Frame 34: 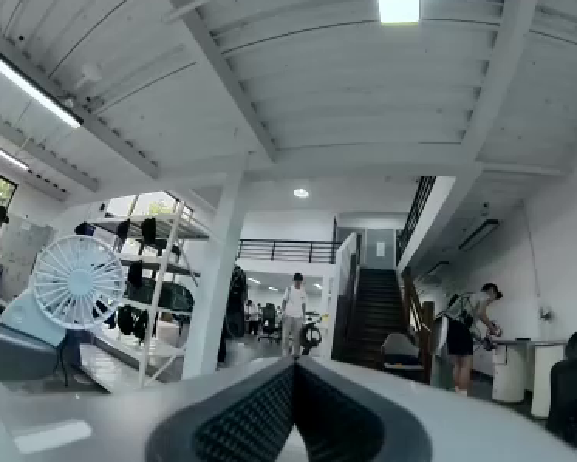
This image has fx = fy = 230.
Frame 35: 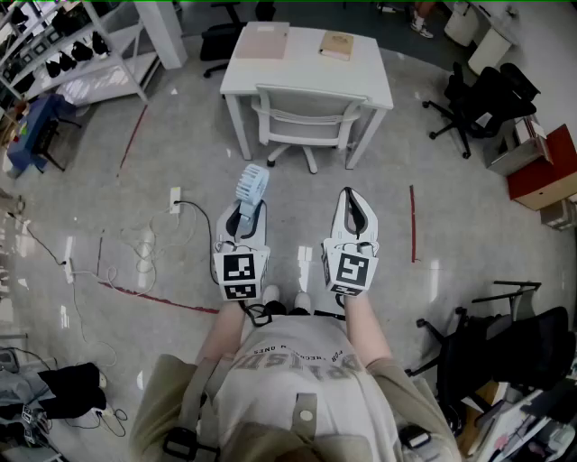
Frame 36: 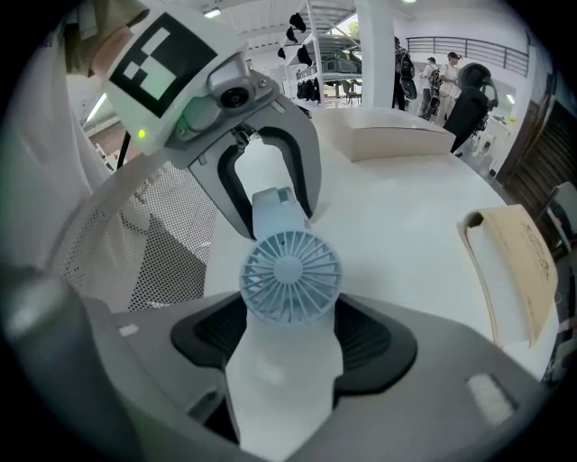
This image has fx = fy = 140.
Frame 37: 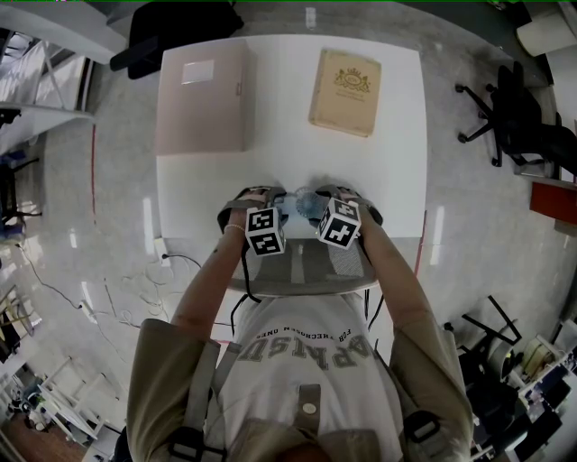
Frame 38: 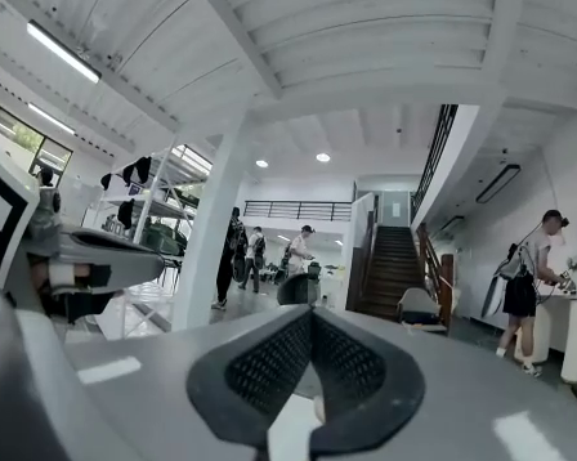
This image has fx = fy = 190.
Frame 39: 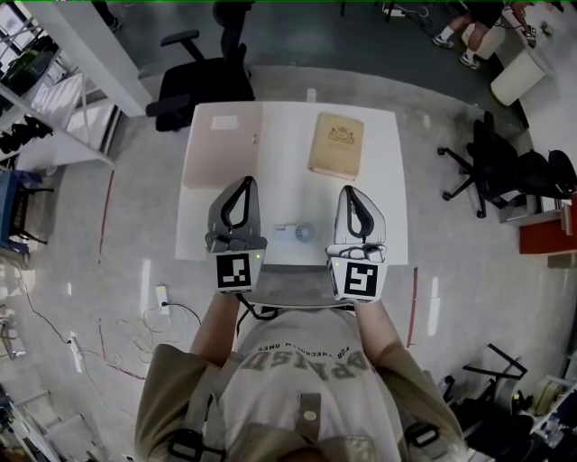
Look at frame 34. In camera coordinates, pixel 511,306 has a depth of 7.8 ft.
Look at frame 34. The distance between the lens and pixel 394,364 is 7.4 ft.
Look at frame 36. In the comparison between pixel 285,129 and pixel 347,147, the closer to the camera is pixel 285,129.
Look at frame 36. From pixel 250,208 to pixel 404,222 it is 0.6 ft.
